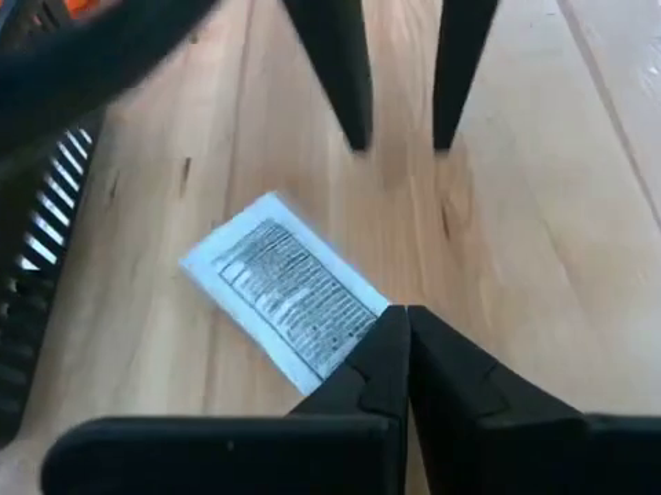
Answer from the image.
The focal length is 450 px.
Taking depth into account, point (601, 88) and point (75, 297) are 173mm apart.
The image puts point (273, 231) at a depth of 130mm.
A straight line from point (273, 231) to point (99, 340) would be 57mm long.
